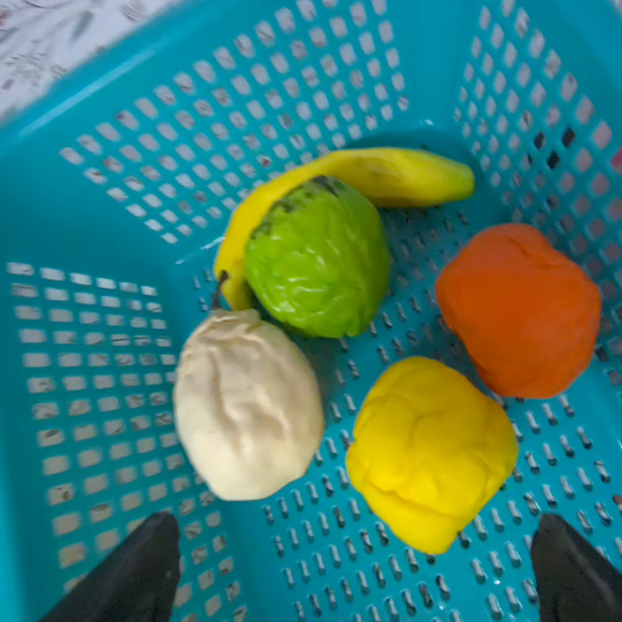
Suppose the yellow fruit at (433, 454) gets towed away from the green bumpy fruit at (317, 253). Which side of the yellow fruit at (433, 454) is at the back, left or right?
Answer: left
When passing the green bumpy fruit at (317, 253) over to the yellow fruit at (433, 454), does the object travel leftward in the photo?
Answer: no
